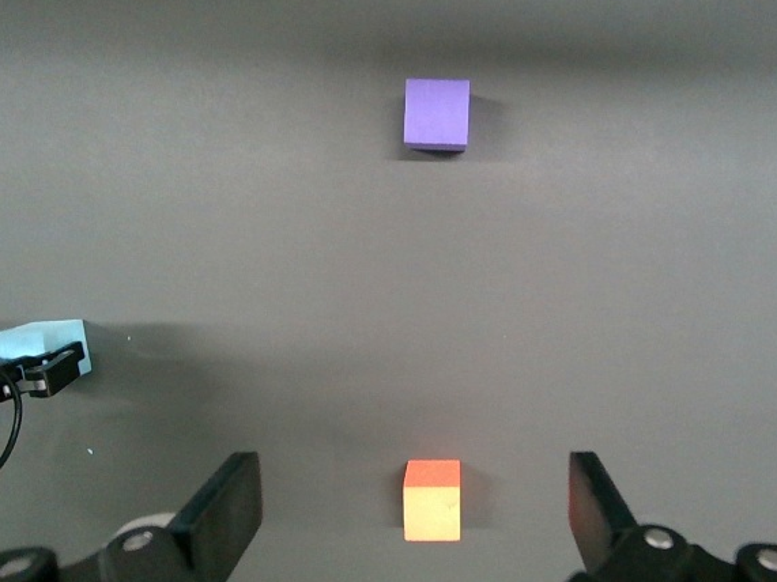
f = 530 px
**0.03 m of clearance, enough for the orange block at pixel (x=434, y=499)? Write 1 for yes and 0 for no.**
0

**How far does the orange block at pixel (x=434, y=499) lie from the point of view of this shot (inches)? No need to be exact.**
22 in

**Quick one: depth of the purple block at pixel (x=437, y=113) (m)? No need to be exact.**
0.50 m

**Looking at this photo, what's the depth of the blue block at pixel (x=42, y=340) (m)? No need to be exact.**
0.55 m

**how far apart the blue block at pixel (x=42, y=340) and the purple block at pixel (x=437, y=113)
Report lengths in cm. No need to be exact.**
47 cm

